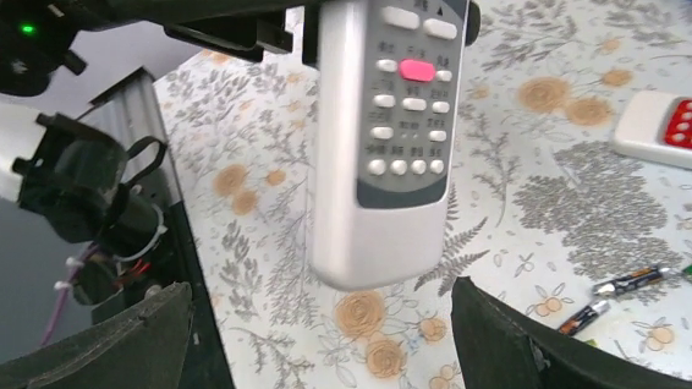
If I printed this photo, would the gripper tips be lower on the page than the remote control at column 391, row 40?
Yes.
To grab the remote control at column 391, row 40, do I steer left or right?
right
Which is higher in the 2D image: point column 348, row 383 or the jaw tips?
The jaw tips.
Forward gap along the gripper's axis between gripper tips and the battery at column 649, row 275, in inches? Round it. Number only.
3
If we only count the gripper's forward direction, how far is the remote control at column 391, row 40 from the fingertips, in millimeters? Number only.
45
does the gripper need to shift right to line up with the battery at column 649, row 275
Yes.
